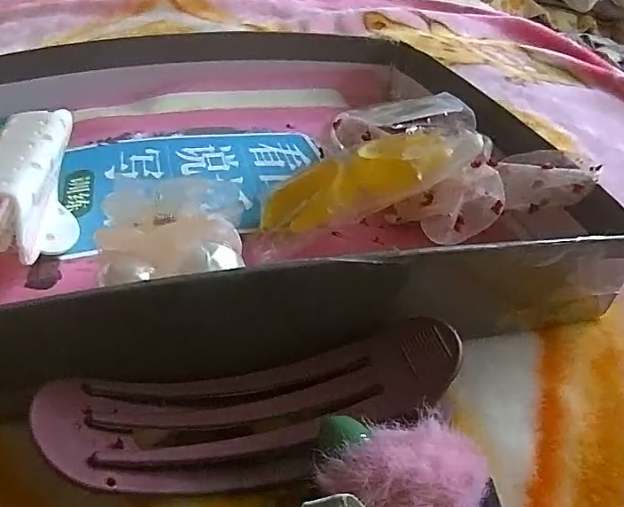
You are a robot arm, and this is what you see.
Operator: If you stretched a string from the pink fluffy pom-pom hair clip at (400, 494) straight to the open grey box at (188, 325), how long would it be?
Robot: Roughly 6.0 cm.
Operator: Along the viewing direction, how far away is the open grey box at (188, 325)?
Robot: Roughly 12.2 cm.
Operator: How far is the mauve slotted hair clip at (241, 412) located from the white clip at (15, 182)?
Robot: Roughly 9.5 cm.
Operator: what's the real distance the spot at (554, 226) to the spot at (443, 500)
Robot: Roughly 13.6 cm.
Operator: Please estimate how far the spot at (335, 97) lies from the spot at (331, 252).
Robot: Roughly 17.3 cm.
